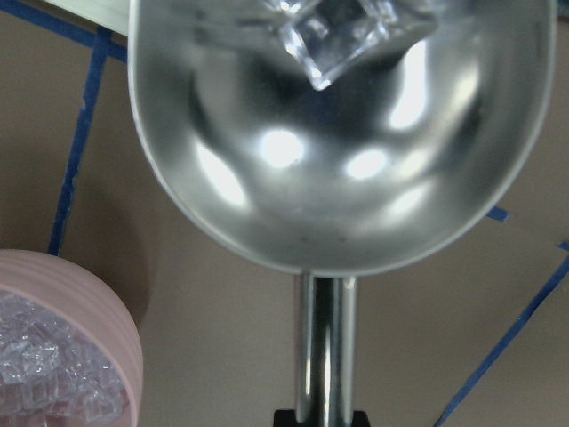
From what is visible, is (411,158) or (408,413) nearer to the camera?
(411,158)

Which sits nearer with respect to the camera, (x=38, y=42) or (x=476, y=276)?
(x=38, y=42)

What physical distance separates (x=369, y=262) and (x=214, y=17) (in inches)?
3.28

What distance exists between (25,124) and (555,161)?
0.39 metres

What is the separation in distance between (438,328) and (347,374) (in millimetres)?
293

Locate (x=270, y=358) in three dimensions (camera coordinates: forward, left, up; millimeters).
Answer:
(385, 14, -138)

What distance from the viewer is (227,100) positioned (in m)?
0.12

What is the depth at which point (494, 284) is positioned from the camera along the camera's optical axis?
1.148ft

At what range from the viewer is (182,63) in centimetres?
11.6

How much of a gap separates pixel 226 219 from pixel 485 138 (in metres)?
0.08

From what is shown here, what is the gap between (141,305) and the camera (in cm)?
36.3

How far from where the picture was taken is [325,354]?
0.11 m

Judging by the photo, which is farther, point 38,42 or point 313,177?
point 38,42

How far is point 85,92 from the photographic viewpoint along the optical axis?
291 millimetres

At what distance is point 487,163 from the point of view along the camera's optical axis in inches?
4.60

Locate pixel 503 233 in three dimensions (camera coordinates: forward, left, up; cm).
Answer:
(33.1, -17.5, -1.7)

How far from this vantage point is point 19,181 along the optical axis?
1.043 ft

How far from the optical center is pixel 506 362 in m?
0.38

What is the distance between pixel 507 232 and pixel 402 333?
4.93 inches

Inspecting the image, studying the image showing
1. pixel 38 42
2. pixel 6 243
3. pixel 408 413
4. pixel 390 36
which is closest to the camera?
pixel 390 36

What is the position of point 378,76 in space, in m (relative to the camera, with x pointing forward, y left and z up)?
(0.132, -0.030, 0.044)

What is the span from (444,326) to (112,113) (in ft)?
1.07

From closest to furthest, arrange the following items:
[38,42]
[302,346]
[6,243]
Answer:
[302,346]
[38,42]
[6,243]
